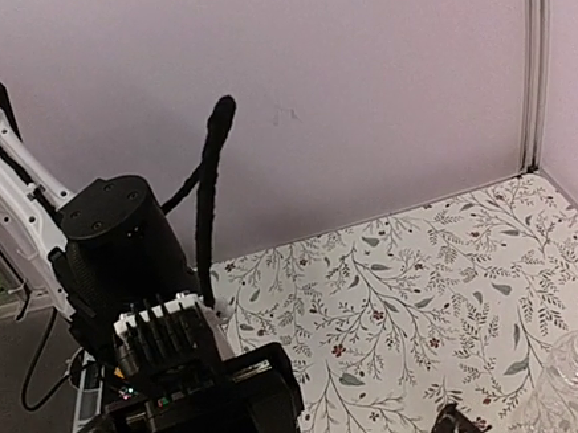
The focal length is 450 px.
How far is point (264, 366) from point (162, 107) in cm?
51.2

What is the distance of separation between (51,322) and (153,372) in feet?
2.261

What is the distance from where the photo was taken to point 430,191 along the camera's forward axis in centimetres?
82.6

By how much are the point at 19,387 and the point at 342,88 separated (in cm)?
70.9

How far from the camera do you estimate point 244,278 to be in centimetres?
71.8

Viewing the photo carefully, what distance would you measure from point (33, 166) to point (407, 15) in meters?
0.550

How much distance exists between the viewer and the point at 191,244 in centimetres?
79.7

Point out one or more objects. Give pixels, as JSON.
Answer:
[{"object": "plain clear bottle", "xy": [576, 376]}]

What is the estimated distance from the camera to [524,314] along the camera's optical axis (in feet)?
1.801

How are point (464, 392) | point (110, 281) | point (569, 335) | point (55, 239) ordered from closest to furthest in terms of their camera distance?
point (110, 281) < point (55, 239) < point (569, 335) < point (464, 392)

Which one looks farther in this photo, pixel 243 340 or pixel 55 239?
pixel 243 340

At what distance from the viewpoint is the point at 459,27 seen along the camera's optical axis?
2.104 feet

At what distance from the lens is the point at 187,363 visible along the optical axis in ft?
0.497

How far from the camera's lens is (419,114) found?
0.725 metres

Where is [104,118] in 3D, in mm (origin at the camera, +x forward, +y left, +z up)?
(629, 277, 147)

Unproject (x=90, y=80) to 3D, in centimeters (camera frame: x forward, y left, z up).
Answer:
(59.1, 28.6, 19.7)

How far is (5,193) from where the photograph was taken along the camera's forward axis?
12.33 inches

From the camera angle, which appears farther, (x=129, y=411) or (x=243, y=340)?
(x=243, y=340)
